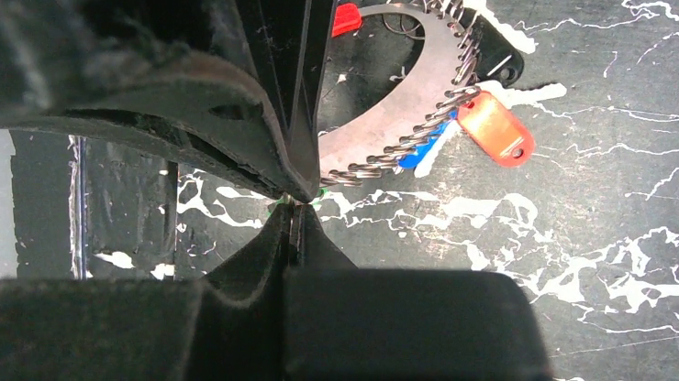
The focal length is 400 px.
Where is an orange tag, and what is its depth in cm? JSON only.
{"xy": [495, 129], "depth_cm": 20.7}
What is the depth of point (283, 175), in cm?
10.6
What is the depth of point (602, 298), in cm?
22.1
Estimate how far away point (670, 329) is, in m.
0.218
